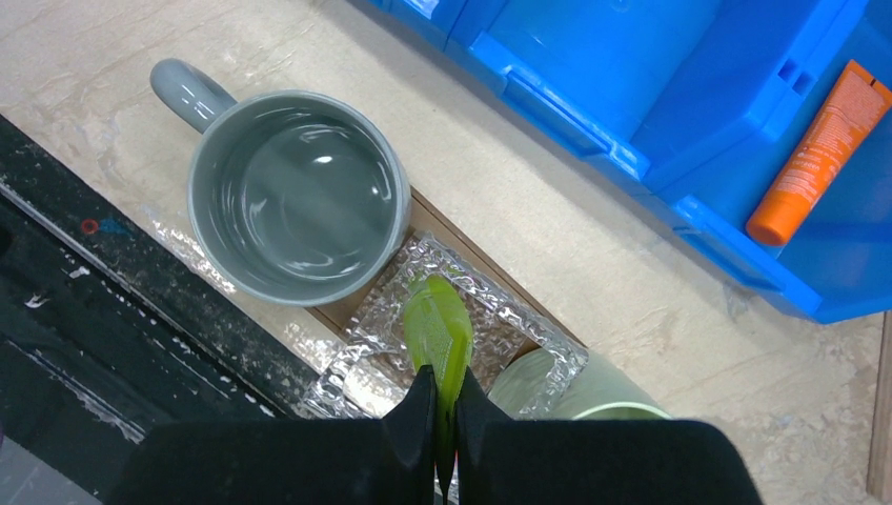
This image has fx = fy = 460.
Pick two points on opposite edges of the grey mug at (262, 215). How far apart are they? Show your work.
Physical span ≈ 8.6 cm
Opposite edges: (245, 290), (293, 91)
Span in the image = √((293 − 245)² + (290 − 91)²) = 205 px
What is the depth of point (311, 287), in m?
0.209
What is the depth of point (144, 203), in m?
0.288
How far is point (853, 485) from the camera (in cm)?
38.3
